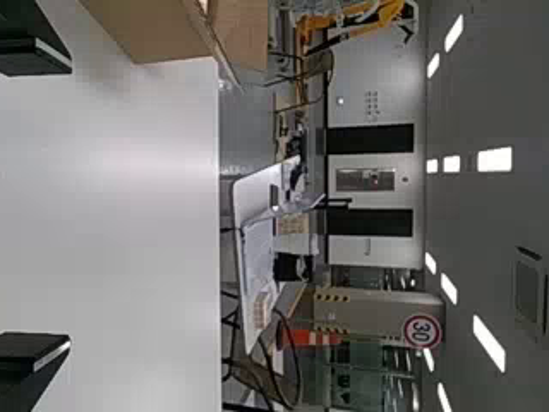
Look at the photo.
the spot at (275,213) vs the spot at (500,55) closest: the spot at (275,213)
the spot at (273,203) depth estimate: 1.60 m
the spot at (95,263) vs the spot at (361,232) nearer camera: the spot at (95,263)
the spot at (510,181) depth value: 4.39 m
the spot at (337,282) depth from viewpoint: 10.21 m
the spot at (95,263) → the spot at (361,232) length: 9.93 m
3D dist the spot at (275,213) to the spot at (510,181): 4.16 m
